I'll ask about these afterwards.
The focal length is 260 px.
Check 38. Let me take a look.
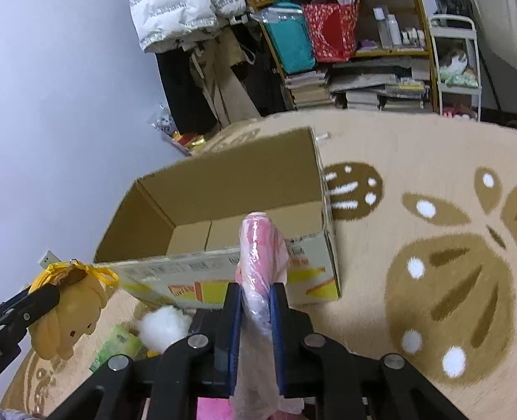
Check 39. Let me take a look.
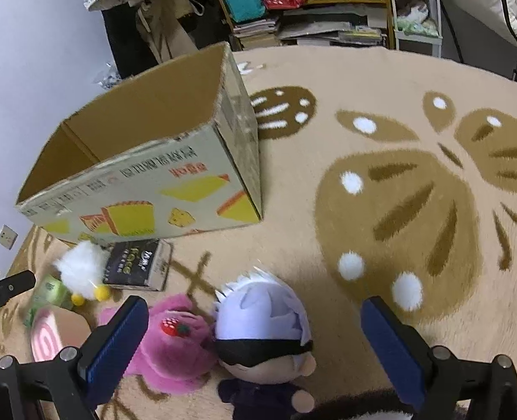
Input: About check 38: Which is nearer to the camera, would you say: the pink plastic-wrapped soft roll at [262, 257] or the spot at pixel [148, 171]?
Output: pink plastic-wrapped soft roll at [262, 257]
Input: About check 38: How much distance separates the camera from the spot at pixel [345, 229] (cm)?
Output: 29.4
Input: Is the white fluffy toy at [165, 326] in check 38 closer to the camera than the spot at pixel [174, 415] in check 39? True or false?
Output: false
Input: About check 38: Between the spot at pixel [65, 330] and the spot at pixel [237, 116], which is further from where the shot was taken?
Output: spot at pixel [237, 116]
